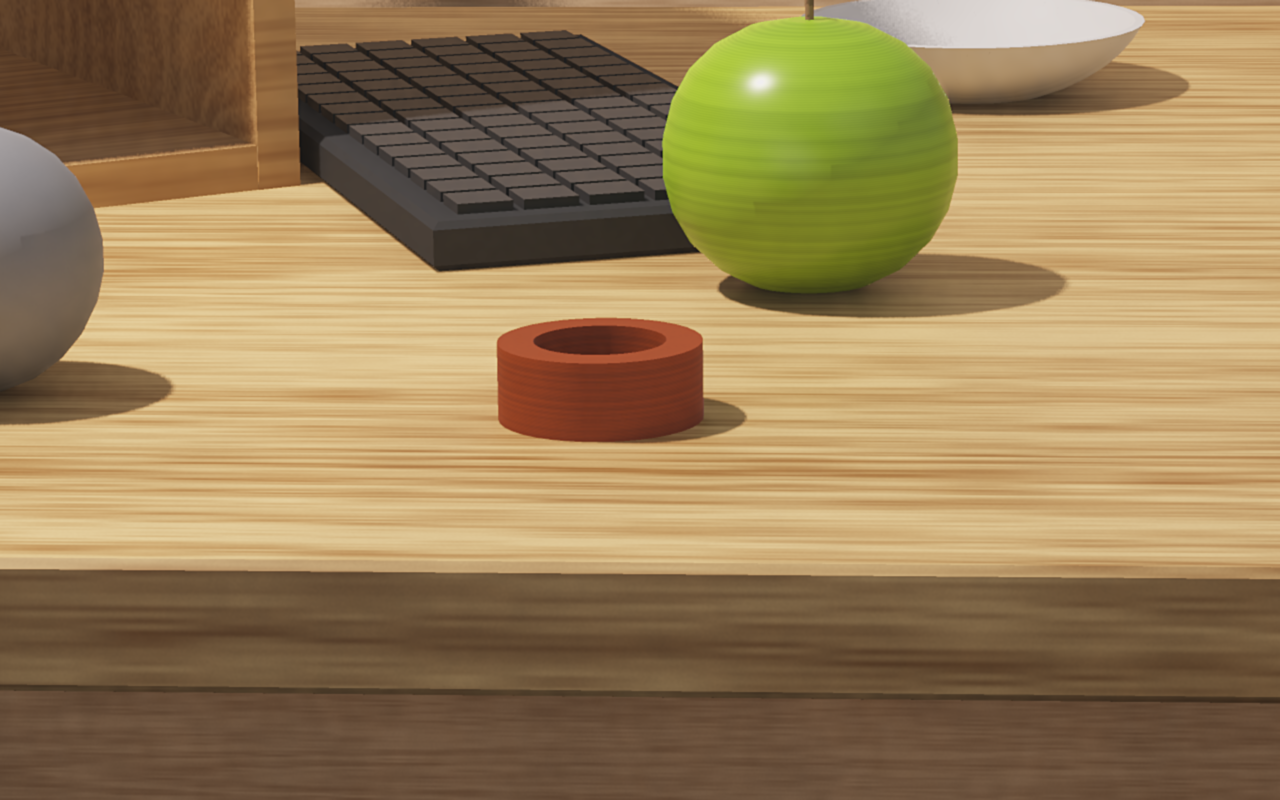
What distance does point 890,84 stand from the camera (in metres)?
1.24

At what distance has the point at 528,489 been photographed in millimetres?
1071

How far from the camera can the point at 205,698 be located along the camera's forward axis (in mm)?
1985

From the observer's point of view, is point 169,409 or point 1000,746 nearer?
point 169,409

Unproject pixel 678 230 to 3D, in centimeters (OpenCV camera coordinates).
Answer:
(1.1, -4.7, 131.9)

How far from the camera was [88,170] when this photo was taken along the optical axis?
1.39 meters

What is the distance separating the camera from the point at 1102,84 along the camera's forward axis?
1.58 metres

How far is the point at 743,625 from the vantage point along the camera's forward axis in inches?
39.73

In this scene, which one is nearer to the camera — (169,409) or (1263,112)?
(169,409)

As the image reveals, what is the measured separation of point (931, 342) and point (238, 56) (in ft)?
0.99

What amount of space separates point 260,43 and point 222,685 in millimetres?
426

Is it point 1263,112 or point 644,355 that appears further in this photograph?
point 1263,112

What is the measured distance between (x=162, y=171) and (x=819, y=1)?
54.3 centimetres

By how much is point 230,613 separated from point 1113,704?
983 millimetres

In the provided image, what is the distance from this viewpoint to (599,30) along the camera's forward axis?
1.71m

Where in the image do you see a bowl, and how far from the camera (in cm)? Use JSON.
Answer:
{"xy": [1001, 27], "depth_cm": 161.5}

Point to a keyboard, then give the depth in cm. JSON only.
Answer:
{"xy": [494, 146], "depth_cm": 139.3}

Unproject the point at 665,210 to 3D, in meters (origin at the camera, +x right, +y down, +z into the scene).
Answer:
(0.007, -0.053, 1.317)

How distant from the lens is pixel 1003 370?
1.18 m
